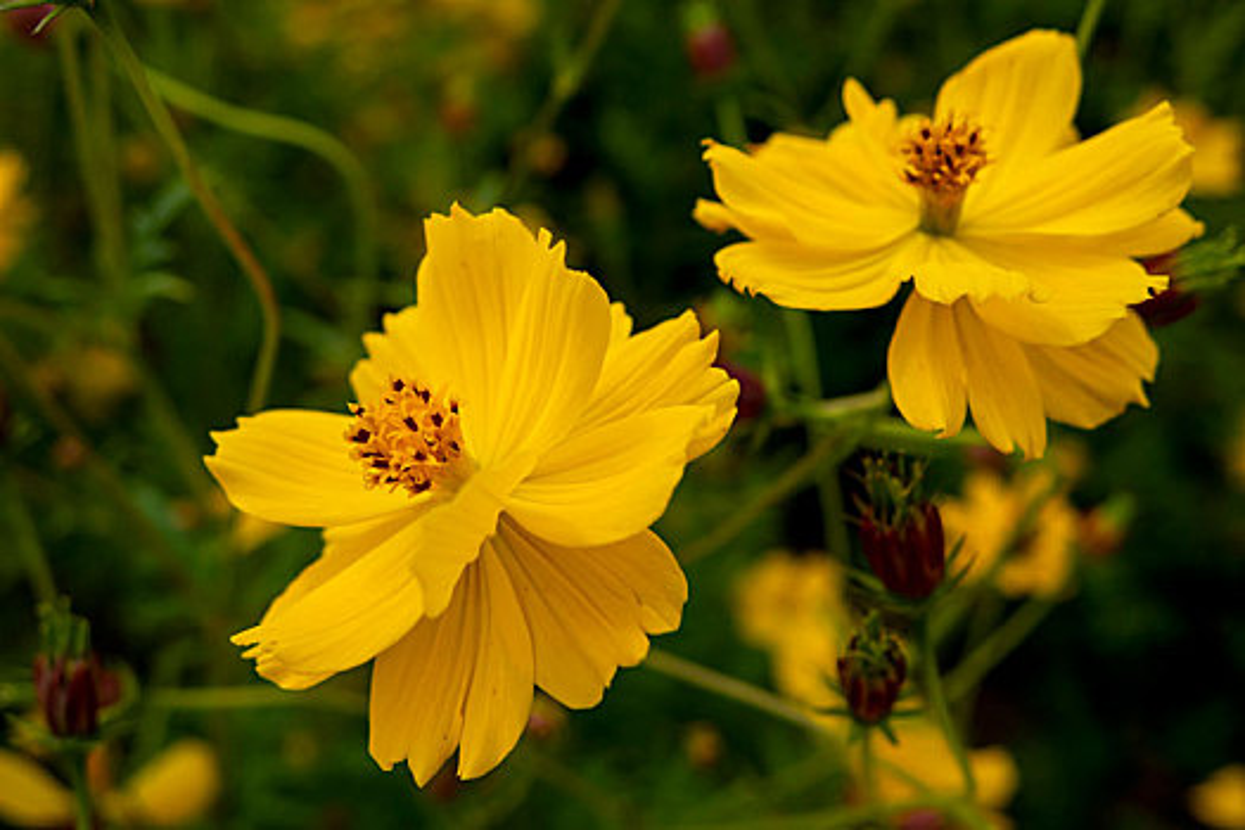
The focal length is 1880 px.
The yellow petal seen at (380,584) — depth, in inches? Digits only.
6.8
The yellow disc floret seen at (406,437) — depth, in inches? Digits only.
6.9
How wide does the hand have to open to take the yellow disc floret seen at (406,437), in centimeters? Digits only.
1.1
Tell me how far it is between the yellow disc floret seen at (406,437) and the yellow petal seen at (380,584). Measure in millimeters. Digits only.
14
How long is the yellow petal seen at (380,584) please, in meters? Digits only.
0.030
